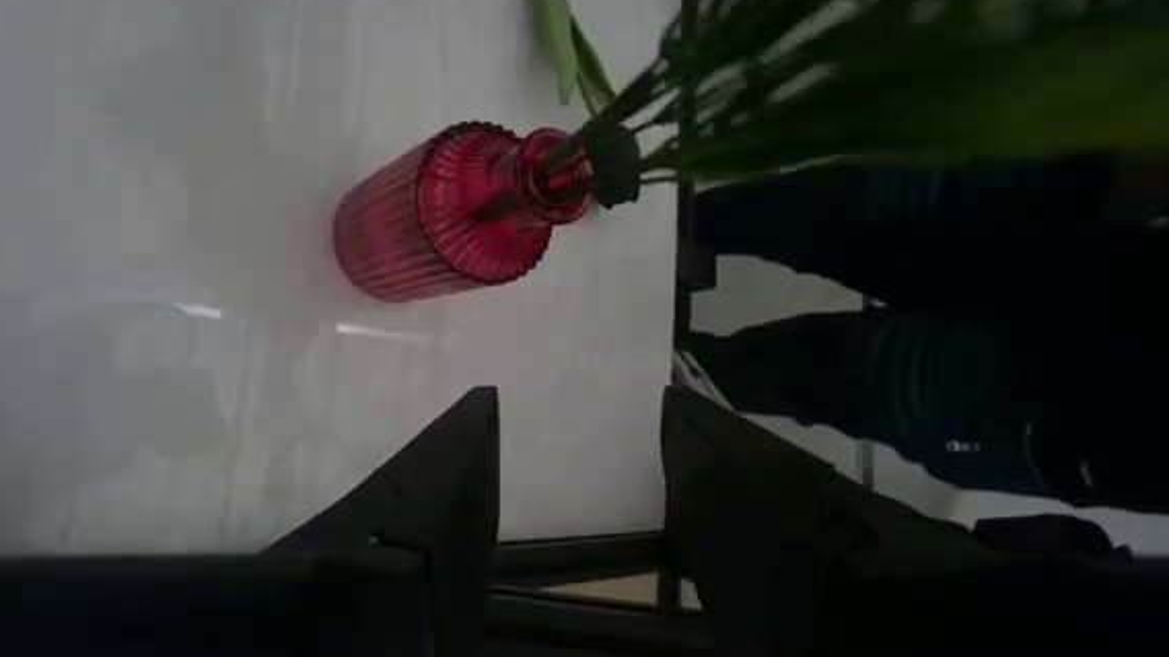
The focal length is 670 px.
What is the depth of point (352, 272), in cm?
29.7
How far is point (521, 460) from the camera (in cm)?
35.3
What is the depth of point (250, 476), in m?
0.275
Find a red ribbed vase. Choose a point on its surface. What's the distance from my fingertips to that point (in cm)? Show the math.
Where the fingertips would meet: at (582, 417), depth ≈ 11.0 cm
Red ribbed vase: at (445, 223), depth ≈ 22.7 cm
Forward = object depth − fingertip depth = 22.7 − 11.0 = 11.7 cm
Right of the fingertips ≈ -3.6 cm
Down from the fingertips ≈ -4.5 cm
Distance = √(forward² + right² + down²) = √(11.7² + (-3.6)² + (-4.5)²) = 13.0 cm
